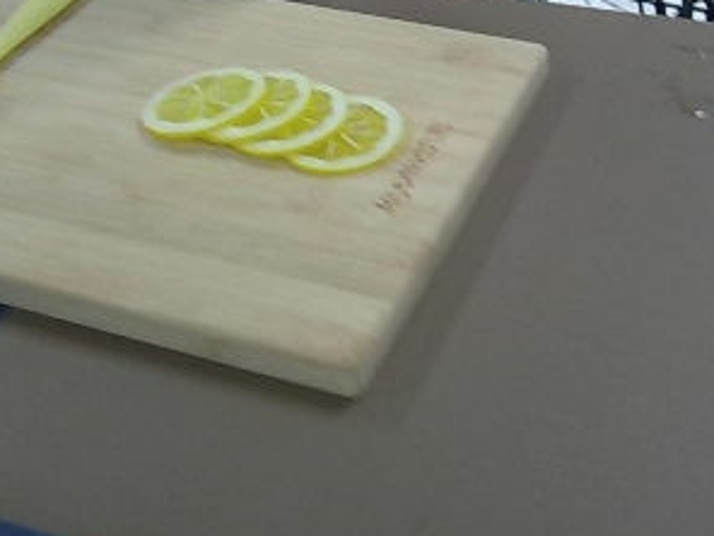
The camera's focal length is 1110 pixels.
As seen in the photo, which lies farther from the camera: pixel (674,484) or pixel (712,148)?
Pixel (712,148) sits farther back.
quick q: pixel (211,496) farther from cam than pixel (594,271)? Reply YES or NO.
NO
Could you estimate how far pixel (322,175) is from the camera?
Somewhere near 487 mm.
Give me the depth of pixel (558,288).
It's roughly 446 mm from the lens.
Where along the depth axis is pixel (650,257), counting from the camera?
456 mm, roughly.
